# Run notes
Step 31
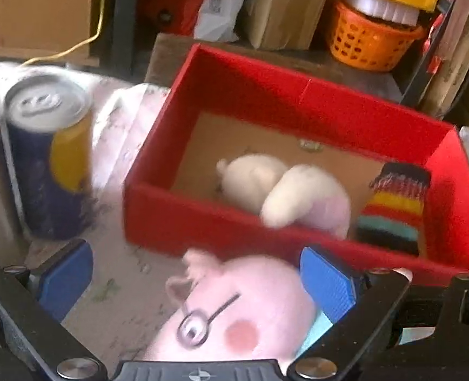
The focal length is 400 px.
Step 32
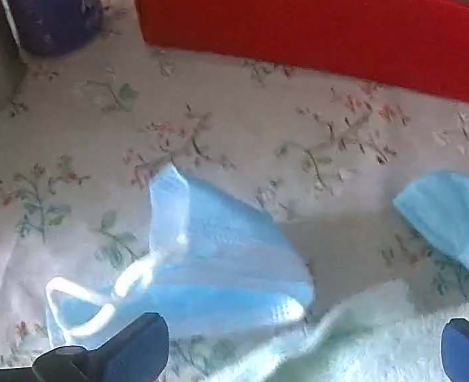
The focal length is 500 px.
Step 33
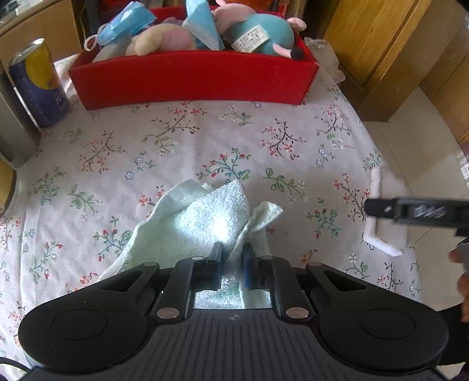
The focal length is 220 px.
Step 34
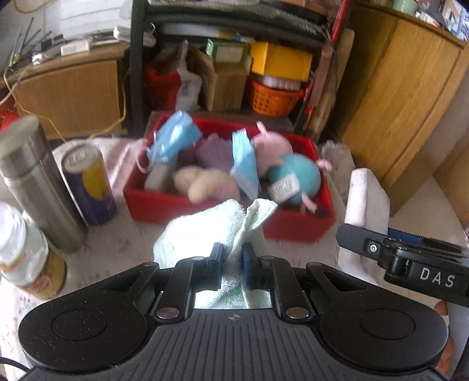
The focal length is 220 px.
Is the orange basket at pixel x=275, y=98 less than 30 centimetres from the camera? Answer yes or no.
no
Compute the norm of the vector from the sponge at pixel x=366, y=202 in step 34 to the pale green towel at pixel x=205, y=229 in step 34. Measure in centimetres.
13.3
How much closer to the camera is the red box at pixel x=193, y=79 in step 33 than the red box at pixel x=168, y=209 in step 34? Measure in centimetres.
5.7
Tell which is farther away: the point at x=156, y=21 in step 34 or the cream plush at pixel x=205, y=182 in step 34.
point at x=156, y=21 in step 34
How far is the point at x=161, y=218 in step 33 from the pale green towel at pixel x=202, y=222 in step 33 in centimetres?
3.2
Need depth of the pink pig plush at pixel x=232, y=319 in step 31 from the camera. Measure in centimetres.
19.8
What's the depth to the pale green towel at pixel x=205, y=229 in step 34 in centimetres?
14.4
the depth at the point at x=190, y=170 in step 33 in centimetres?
20.3
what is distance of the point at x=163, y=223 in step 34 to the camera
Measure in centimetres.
29.4
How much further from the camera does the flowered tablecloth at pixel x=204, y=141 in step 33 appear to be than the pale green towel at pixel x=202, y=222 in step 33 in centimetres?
7.3
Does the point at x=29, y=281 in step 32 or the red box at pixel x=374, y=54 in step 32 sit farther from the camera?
red box at pixel x=374, y=54 in step 32
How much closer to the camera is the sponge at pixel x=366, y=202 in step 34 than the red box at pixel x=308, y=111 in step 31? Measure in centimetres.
22.9
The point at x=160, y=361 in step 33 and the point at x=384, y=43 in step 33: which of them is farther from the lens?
point at x=384, y=43 in step 33
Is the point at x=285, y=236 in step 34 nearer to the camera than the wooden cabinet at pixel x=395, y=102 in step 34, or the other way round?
point at x=285, y=236 in step 34
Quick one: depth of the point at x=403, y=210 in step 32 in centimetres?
22.4
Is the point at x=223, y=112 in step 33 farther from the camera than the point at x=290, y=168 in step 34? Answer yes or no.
no
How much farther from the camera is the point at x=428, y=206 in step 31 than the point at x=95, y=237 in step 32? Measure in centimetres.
15.5
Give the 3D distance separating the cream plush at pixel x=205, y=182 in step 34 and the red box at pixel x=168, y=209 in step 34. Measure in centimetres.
6.2
